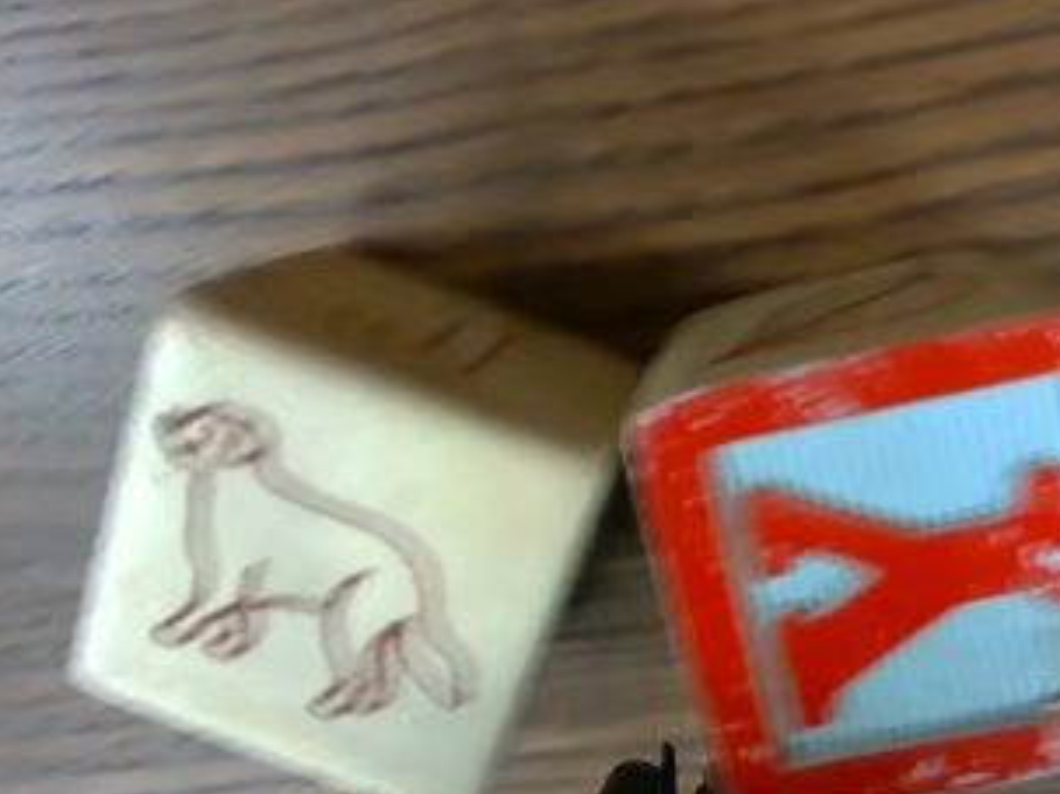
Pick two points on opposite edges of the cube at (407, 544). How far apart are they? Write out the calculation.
Physical size ≈ 3.0 cm
Edges: (124, 437), (562, 603)
Size in the image = √((562 − 124)² + (603 − 437)²) = 468 px
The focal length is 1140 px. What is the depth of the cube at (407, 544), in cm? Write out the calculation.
Distance = focal length × physical size / size in the image = 1140 × 3.0 / 468 = 7.3 cm
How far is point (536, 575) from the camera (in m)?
0.07
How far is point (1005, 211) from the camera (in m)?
0.09
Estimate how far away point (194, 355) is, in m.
0.07
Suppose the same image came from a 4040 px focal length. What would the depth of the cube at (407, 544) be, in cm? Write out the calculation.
Distance = focal length × physical size / size in the image = 4040 × 3.0 / 468 = 25.9 cm
